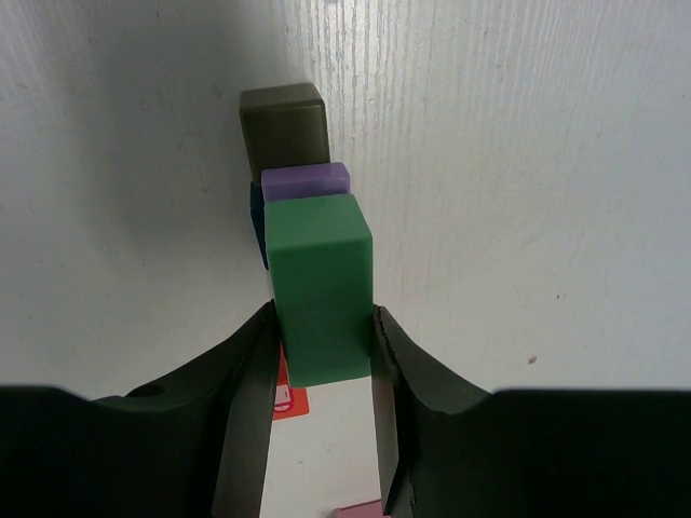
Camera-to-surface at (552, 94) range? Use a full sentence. The depth of the surface at (552, 94) is 0.186 meters.
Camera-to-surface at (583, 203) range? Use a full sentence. The depth of the surface at (583, 203) is 0.222 meters.
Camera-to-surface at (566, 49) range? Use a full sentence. The depth of the surface at (566, 49) is 0.176 meters.
